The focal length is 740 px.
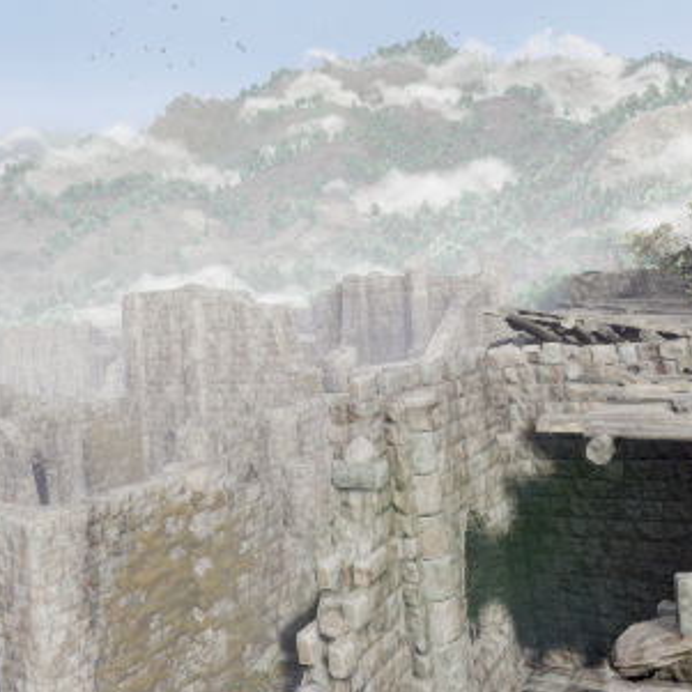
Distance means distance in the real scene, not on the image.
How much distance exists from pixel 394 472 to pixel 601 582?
23.8 ft

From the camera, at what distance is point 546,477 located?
17.3m

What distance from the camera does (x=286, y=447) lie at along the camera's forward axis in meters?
32.6

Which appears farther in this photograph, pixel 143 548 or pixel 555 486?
pixel 143 548

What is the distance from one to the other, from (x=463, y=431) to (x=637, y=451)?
394 cm

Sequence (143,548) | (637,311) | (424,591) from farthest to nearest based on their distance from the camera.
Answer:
(637,311) > (143,548) > (424,591)

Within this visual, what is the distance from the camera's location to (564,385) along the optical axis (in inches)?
666

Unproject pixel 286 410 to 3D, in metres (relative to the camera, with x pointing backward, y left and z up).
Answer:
(-32.66, 2.56, -2.56)

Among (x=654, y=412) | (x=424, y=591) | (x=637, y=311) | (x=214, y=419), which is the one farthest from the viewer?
(x=214, y=419)

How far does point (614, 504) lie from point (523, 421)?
2.52 metres

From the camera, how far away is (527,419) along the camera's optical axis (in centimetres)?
1742

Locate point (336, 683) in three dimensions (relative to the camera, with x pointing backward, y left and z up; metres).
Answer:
(-10.96, 0.12, -4.47)

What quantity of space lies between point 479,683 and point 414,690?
10.2 ft

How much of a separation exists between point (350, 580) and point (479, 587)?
598cm

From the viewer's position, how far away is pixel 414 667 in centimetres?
1275

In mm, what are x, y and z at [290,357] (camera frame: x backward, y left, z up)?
(-40691, 2975, -397)

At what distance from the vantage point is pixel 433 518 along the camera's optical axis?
41.7ft

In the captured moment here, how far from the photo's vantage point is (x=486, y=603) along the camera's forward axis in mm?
16756

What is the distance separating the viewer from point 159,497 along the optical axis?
800 inches

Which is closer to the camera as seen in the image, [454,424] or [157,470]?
[454,424]

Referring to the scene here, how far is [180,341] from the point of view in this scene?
4285cm

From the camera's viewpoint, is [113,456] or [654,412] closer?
[654,412]

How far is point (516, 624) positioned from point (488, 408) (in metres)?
4.69
